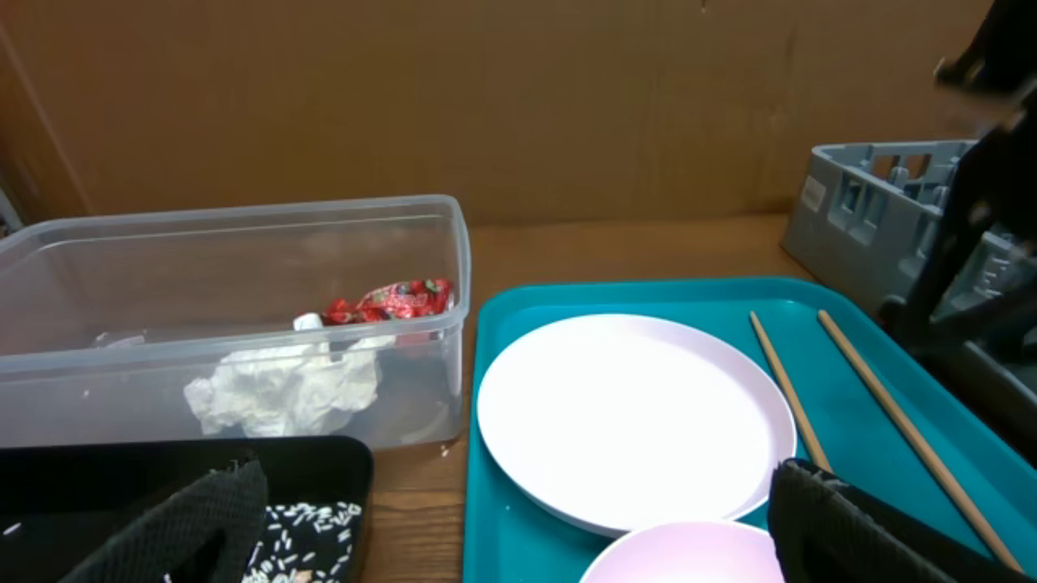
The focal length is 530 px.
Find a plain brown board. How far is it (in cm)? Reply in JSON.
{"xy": [563, 110], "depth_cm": 55.7}
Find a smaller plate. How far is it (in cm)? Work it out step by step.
Pixel: (639, 428)
Opposite edges: (485, 443), (783, 399)
Apparent size = sqrt((783 - 485)**2 + (443 - 399)**2) = 301 px
Physical size ~ 18.3 cm
Distance = focal length * physical size / apparent size = 530 * 18.3 / 301 = 32.2 cm
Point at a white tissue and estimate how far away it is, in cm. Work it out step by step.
Pixel: (279, 391)
Opposite edges: (188, 402), (377, 383)
Apparent size = sqrt((377 - 188)**2 + (402 - 383)**2) = 190 px
Physical size ~ 9.7 cm
Distance = focal length * physical size / apparent size = 530 * 9.7 / 190 = 27.1 cm
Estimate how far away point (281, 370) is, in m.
0.270
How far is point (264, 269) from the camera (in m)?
0.424
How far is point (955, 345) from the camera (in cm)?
20.4
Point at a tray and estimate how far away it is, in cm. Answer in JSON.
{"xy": [524, 548], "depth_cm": 26.4}
